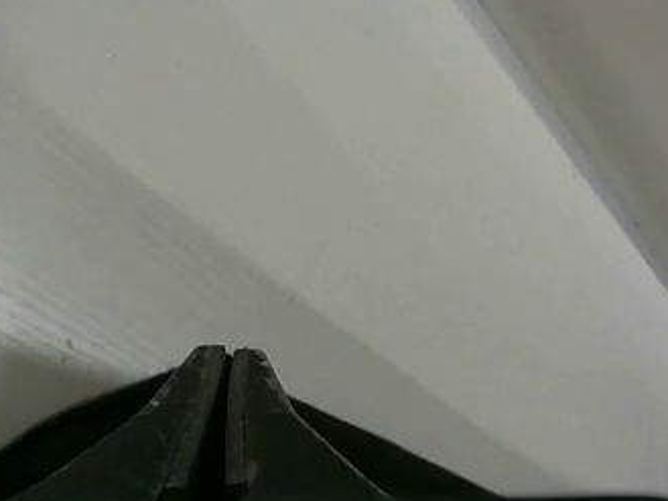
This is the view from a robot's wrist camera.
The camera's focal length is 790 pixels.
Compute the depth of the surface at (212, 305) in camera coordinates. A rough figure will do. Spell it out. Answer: Twenty-eight centimetres.
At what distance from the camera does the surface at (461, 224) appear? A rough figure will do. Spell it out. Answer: Thirty-eight centimetres.
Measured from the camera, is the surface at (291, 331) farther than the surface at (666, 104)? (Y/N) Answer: N.
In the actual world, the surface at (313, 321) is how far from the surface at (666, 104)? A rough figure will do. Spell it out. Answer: Twenty-five centimetres.
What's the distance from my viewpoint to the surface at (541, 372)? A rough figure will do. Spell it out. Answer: Forty-two centimetres.
